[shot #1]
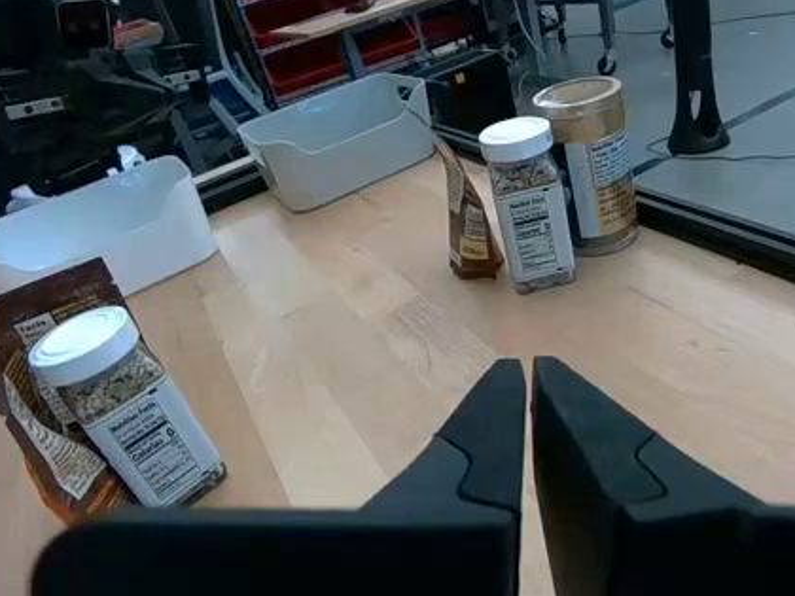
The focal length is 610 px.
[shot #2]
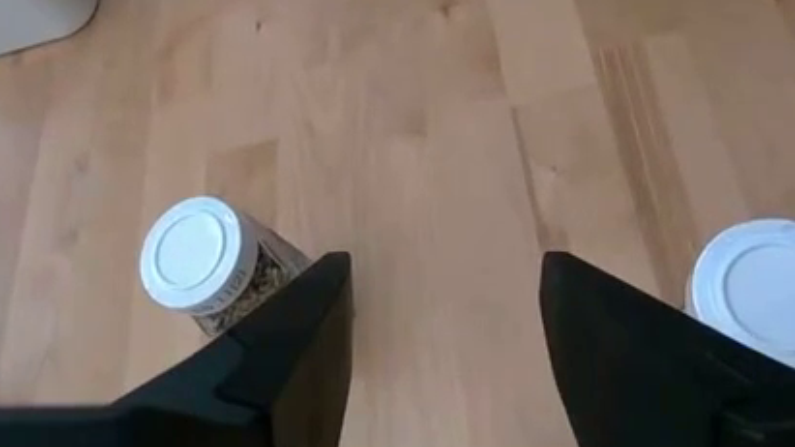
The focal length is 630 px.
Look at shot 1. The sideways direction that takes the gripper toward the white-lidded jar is left.
